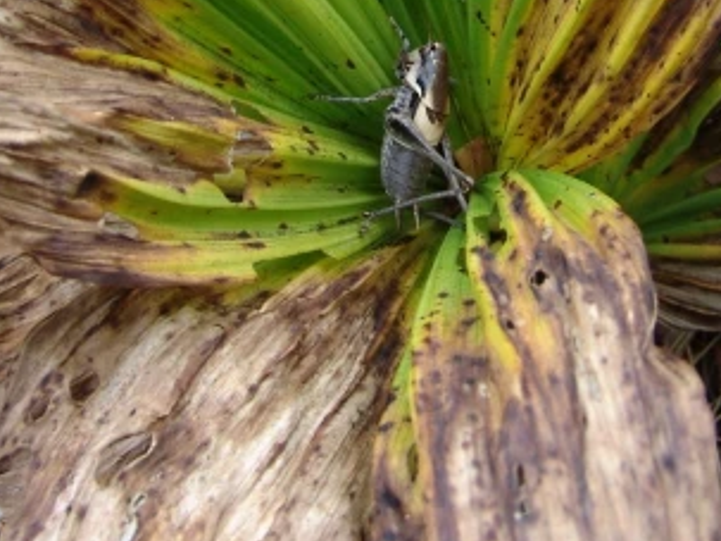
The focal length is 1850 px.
Operator: distance from camera to the dried leaf at [167, 484] in mm? Digits only.
Robot: 285
Operator: What's the depth to the spot at pixel [29, 201] in mm? Digits only.
Robot: 282
Operator: Let me know the depth of the insect on plant. In mm, please. Digits only.
Robot: 314
Operator: Could you estimate how far the spot at pixel [227, 144] is from the camera in mm? Digits only.
Robot: 306
Operator: The insect on plant at [417, 132] to the dried leaf at [167, 484], how far in mm? Digits only.
Robot: 71
Operator: What depth does the camera see the spot at pixel [619, 75] at in mm? Digits only.
Robot: 308
